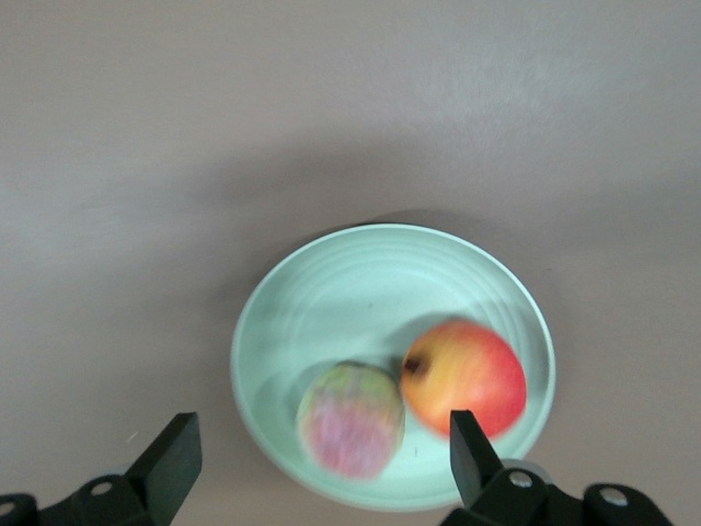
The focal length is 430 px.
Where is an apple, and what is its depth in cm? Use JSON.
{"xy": [458, 366], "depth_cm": 25.5}
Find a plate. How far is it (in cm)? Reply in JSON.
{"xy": [352, 296], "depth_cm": 31.5}
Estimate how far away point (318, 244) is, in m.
0.299
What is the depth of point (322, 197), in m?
0.303
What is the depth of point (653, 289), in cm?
29.7
